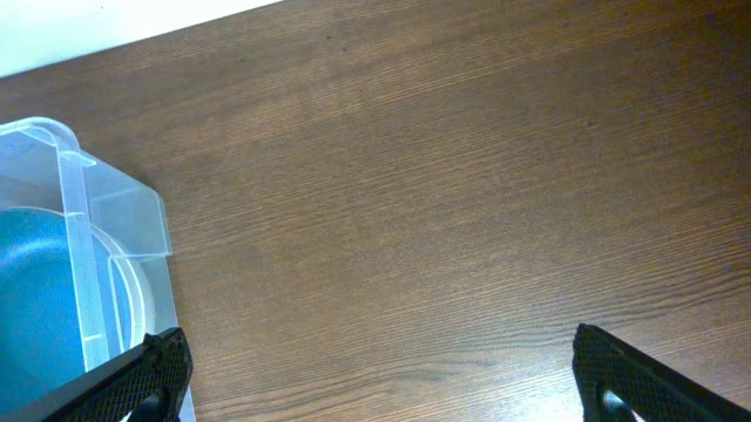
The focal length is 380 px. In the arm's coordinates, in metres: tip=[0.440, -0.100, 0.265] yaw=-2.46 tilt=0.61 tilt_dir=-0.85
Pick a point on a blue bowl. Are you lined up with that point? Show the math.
Blue bowl: pixel (40, 334)
Where the gripper would land if it went straight down: (379, 297)
Error right in the image ≈ -0.303 m
Error up in the image ≈ -0.037 m
Image right, in the arm's axes = (cos(yaw), sin(yaw)) = (cos(-2.46), sin(-2.46)) = (-0.777, -0.630)
Image up, in the arm's axes = (-sin(yaw), cos(yaw)) = (0.630, -0.777)
Move = error right * image right + error up * image up = -0.303 * (-0.777, -0.630) + (-0.037) * (0.630, -0.777) = (0.212, 0.220) m
Target = tip + move = (0.440, -0.100) + (0.212, 0.220) = (0.652, 0.120) m
Distance to move = sqrt(0.212^2 + 0.220^2) = 0.306 m
Lined up (within 0.02 m)? 0.306 >= 0.02, so no
